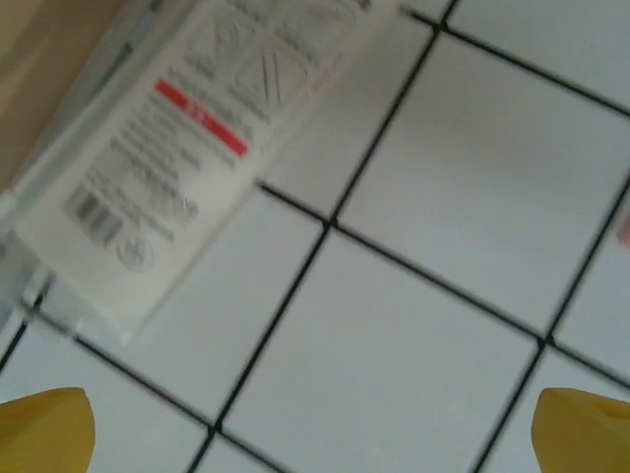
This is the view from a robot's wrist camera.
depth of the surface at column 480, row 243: 0.203 metres.
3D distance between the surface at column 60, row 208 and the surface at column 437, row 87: 0.174 metres.
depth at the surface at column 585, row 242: 0.199 metres.
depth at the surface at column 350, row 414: 0.199 metres.
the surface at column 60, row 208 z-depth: 0.209 metres.
